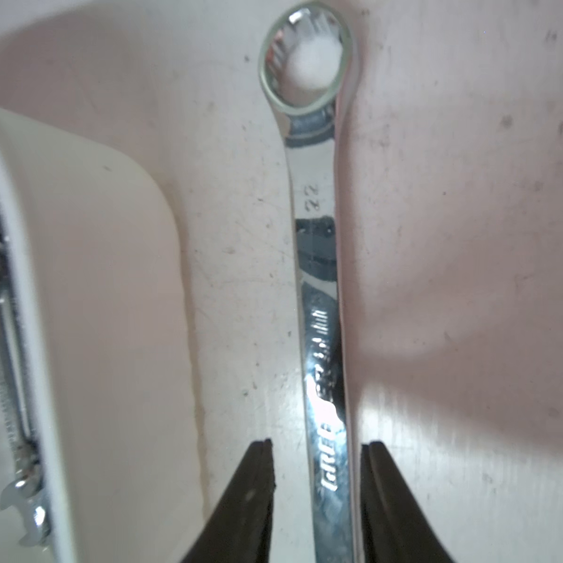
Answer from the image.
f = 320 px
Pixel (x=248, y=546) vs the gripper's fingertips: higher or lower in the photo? Lower.
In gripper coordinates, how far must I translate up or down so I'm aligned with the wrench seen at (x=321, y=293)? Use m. Up by 0.032 meters.
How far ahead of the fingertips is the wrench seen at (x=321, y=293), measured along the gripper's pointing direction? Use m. 0.040 meters.
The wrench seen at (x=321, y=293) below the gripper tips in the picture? No.
